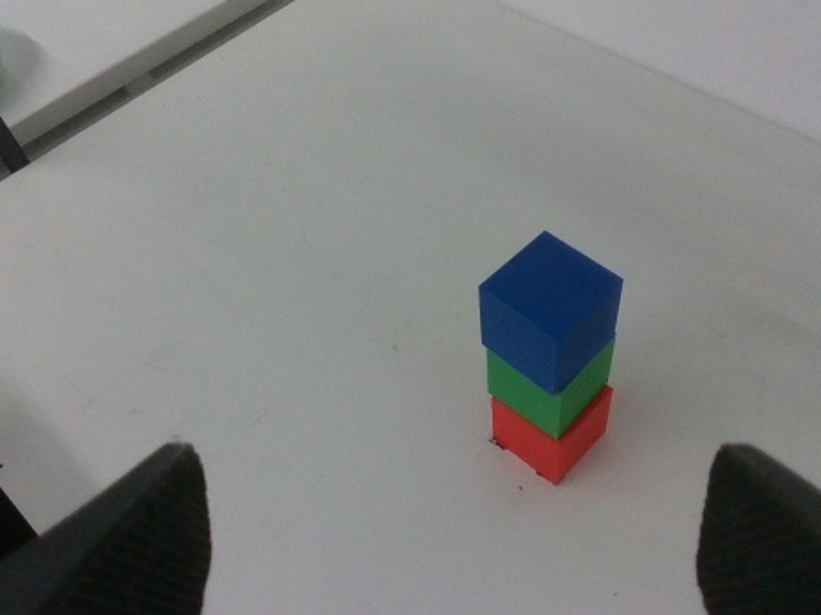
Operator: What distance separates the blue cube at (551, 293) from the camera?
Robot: Approx. 391 millimeters.
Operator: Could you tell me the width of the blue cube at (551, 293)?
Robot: Approx. 67 millimeters.
